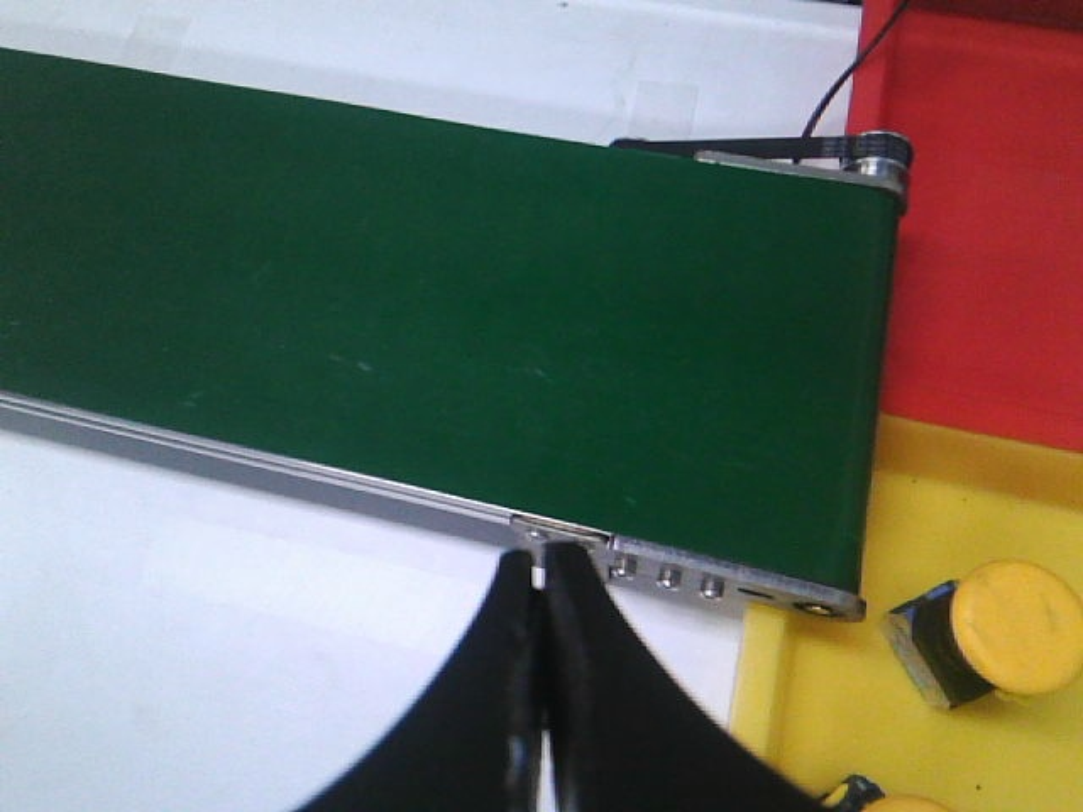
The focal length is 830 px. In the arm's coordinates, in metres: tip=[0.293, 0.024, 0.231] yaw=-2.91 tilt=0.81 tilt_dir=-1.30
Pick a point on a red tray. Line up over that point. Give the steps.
Red tray: pixel (975, 76)
Going straight down, the gripper lands at: (580, 712)
Offset right in the image ≈ 0.202 m
Offset up in the image ≈ 0.289 m
Image right, in the arm's axes = (cos(yaw), sin(yaw)) = (cos(-2.91), sin(-2.91)) = (-0.973, -0.230)
Image up, in the arm's axes = (-sin(yaw), cos(yaw)) = (0.230, -0.973)
Move = offset right × image right + offset up × image up = 0.202 × (-0.973, -0.230) + 0.289 × (0.230, -0.973) = (-0.130, -0.328) m
New position = tip + move = (0.293, 0.024) + (-0.130, -0.328) = (0.163, -0.304) m
Length of the move = √((-0.130)² + (-0.328)²) = 0.353 m
Lined up before moving (within 0.02 m)? 0.353 ≥ 0.02, so no
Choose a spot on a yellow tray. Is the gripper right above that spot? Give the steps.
Yellow tray: pixel (830, 706)
Going straight down, the gripper lands at: (580, 712)
Offset right in the image ≈ 0.090 m
Offset up in the image ≈ 0.006 m
Image right, in the arm's axes = (cos(yaw), sin(yaw)) = (cos(-2.91), sin(-2.91)) = (-0.973, -0.230)
Image up, in the arm's axes = (-sin(yaw), cos(yaw)) = (0.230, -0.973)
Move = offset right × image right + offset up × image up = 0.090 × (-0.973, -0.230) + 0.006 × (0.230, -0.973) = (-0.086, -0.027) m
New position = tip + move = (0.293, 0.024) + (-0.086, -0.027) = (0.207, -0.003) m
Length of the move = √((-0.086)² + (-0.027)²) = 0.090 m
Lined up (within 0.02 m)? 0.090 ≥ 0.02, so no
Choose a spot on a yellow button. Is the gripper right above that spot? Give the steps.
Yellow button: pixel (1017, 616)
Going straight down, the gripper lands at: (580, 712)
Offset right in the image ≈ 0.128 m
Offset up in the image ≈ 0.022 m
Image right, in the arm's axes = (cos(yaw), sin(yaw)) = (cos(-2.91), sin(-2.91)) = (-0.973, -0.230)
Image up, in the arm's axes = (-sin(yaw), cos(yaw)) = (0.230, -0.973)
Move = offset right × image right + offset up × image up = 0.128 × (-0.973, -0.230) + 0.022 × (0.230, -0.973) = (-0.119, -0.051) m
New position = tip + move = (0.293, 0.024) + (-0.119, -0.051) = (0.174, -0.027) m
Length of the move = √((-0.119)² + (-0.051)²) = 0.129 m
Lined up (within 0.02 m)? 0.129 ≥ 0.02, so no
